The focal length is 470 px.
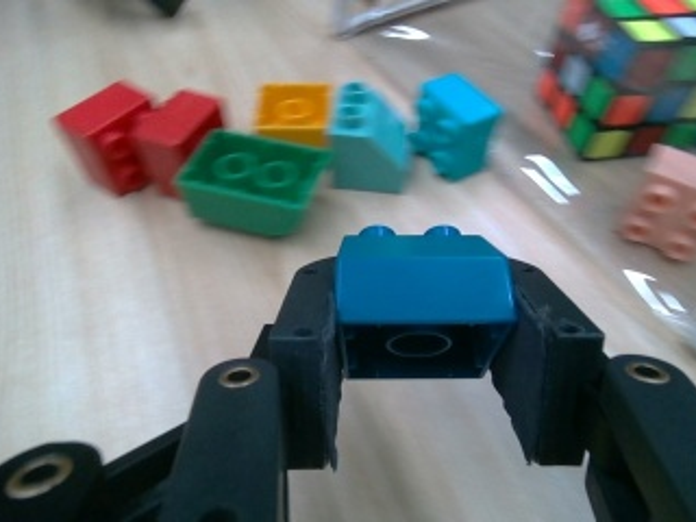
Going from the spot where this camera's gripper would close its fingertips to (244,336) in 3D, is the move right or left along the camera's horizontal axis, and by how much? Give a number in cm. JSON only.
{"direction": "left", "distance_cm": 5.0}

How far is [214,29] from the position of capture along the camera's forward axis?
0.925 feet

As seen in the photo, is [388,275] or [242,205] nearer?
[388,275]

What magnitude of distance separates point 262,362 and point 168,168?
0.446 feet

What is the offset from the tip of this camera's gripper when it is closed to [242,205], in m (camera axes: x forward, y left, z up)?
(0.055, 0.052, 0.026)

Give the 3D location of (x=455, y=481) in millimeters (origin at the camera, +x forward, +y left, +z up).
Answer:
(132, -31, -63)

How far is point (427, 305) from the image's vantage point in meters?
0.081

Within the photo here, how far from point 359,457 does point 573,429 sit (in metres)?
0.077

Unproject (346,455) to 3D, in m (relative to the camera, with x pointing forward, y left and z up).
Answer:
(0.137, 0.000, -0.056)

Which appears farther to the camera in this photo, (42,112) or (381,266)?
(42,112)

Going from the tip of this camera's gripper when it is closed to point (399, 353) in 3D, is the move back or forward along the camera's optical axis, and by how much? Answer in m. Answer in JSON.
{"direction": "back", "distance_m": 0.022}

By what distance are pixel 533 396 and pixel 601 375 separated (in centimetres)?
1.1

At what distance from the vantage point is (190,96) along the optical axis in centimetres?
18.9

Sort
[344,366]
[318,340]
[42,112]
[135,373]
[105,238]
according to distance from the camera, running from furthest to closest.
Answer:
1. [42,112]
2. [105,238]
3. [135,373]
4. [344,366]
5. [318,340]

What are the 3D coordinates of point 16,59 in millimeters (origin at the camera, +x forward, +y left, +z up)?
(260, 175, 107)

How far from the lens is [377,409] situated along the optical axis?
145mm

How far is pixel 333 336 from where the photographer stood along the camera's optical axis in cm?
7.9

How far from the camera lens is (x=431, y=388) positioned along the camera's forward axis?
149 mm

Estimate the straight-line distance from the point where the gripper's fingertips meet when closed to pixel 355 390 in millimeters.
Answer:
52

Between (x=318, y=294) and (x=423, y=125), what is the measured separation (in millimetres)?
137

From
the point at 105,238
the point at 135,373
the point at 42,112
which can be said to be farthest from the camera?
the point at 42,112

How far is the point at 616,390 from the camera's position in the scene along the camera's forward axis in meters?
0.062

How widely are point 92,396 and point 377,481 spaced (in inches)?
3.54

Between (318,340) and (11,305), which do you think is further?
(11,305)

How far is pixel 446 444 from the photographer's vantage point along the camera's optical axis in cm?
13.8

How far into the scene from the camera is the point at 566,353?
0.069 metres
